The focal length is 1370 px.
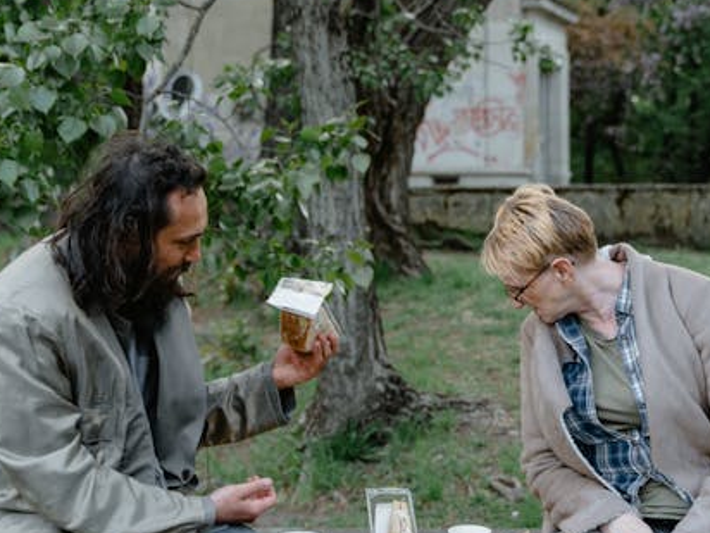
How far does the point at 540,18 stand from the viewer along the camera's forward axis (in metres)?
19.0

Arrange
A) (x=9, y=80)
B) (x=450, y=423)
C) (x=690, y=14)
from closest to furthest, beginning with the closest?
(x=9, y=80)
(x=450, y=423)
(x=690, y=14)

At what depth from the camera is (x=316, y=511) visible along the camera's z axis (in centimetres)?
636

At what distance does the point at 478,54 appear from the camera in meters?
8.98

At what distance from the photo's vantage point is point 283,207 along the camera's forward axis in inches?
190

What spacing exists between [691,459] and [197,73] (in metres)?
12.6

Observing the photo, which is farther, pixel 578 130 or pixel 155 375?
pixel 578 130

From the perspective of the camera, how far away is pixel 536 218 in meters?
3.37

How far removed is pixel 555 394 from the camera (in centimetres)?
338

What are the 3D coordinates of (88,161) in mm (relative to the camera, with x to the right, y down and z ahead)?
(-939, -371, 4878)

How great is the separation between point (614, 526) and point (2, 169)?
216 centimetres

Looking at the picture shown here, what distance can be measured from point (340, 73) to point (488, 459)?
201 cm

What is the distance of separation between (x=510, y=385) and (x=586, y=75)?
16907 millimetres

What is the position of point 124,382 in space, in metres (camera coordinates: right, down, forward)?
(-0.53, 0.27, 3.21)

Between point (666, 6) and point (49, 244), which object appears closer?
point (49, 244)

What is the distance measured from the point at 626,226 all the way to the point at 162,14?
1019cm

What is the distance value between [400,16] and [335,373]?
194cm

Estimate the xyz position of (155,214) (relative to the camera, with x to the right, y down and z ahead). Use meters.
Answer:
(-0.45, -0.12, 3.15)

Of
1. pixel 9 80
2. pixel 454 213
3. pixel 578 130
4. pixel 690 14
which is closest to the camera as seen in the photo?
pixel 9 80

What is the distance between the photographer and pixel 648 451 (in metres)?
3.37

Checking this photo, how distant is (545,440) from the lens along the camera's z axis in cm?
346

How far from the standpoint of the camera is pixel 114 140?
3.29 metres

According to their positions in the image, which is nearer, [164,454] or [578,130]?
[164,454]
